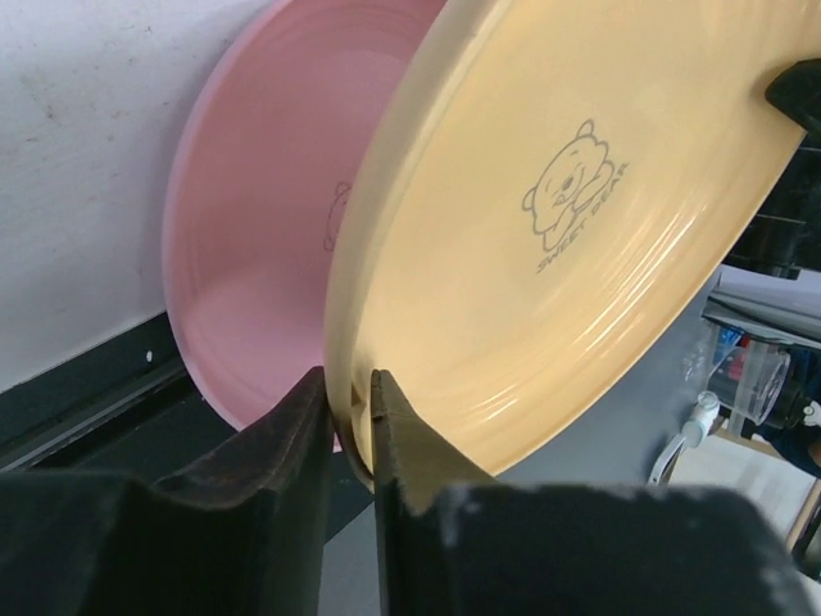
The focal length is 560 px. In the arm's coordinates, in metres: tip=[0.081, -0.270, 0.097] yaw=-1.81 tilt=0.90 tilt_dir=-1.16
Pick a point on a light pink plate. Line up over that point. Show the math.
Light pink plate: at (308, 73)
Where the gripper would land: (217, 308)
Gap right in the picture ≈ 0.045 m
Gap up in the picture ≈ 0.077 m
Picture right, in the arm's axes = (cos(yaw), sin(yaw)) = (cos(-1.81), sin(-1.81)) = (-0.237, -0.972)
Picture up, in the arm's axes = (-sin(yaw), cos(yaw)) = (0.972, -0.237)
Move = gap right × picture right + gap up × picture up = 0.045 × (-0.237, -0.972) + 0.077 × (0.972, -0.237) = (0.064, -0.062) m
Goal = tip + move = (0.081, -0.270) + (0.064, -0.062) = (0.145, -0.332) m
Length of the move = √(0.064² + (-0.062)²) = 0.089 m
Already lined up (within 0.02 m)? 0.089 ≥ 0.02, so no
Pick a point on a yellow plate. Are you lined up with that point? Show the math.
Yellow plate: at (584, 146)
Where the gripper would land: (217, 308)
Gap right in the picture ≈ 0.072 m
Gap up in the picture ≈ 0.057 m
Picture right, in the arm's axes = (cos(yaw), sin(yaw)) = (cos(-1.81), sin(-1.81)) = (-0.237, -0.972)
Picture up, in the arm's axes = (-sin(yaw), cos(yaw)) = (0.972, -0.237)
Move = gap right × picture right + gap up × picture up = 0.072 × (-0.237, -0.972) + 0.057 × (0.972, -0.237) = (0.038, -0.083) m
Goal = tip + move = (0.081, -0.270) + (0.038, -0.083) = (0.119, -0.353) m
Length of the move = √(0.038² + (-0.083)²) = 0.091 m
Lined up (within 0.02 m)? 0.091 ≥ 0.02, so no
